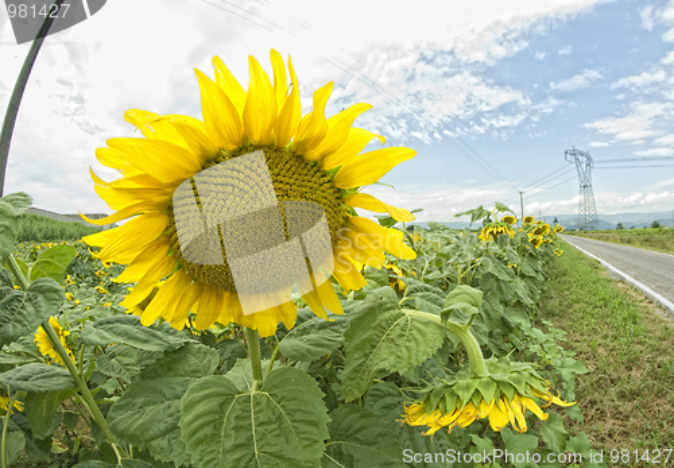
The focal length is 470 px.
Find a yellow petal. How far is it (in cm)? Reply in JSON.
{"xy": [157, 158], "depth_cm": 35.1}
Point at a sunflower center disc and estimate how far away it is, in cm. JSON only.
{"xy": [258, 224], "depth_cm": 35.7}
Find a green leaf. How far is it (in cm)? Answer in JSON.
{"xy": [132, 333], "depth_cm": 45.2}
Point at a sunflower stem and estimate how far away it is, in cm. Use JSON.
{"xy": [80, 385], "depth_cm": 49.0}
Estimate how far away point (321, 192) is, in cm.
39.7
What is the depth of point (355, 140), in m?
0.39
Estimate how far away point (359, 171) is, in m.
0.40
